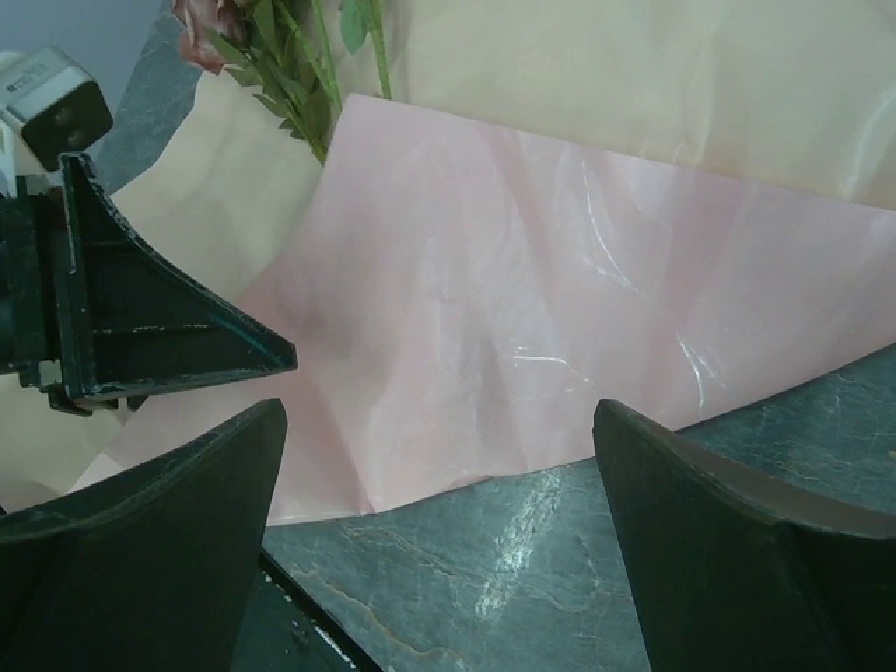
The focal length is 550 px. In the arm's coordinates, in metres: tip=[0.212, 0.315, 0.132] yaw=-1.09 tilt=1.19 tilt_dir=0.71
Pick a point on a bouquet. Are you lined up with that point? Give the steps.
Bouquet: pixel (269, 42)
Going straight down, the gripper lands at: (571, 440)
Error right in the picture ≈ -0.173 m
Error up in the picture ≈ 0.267 m
Picture right, in the arm's axes = (cos(yaw), sin(yaw)) = (cos(-1.09), sin(-1.09)) = (0.462, -0.887)
Picture up, in the arm's axes = (-sin(yaw), cos(yaw)) = (0.887, 0.462)
Move = error right × picture right + error up × picture up = -0.173 × (0.462, -0.887) + 0.267 × (0.887, 0.462) = (0.157, 0.277) m
New position = tip + move = (0.212, 0.315) + (0.157, 0.277) = (0.369, 0.592) m
Length of the move = √(0.157² + 0.277²) = 0.318 m
Lined up (within 0.02 m)? 0.318 ≥ 0.02, so no
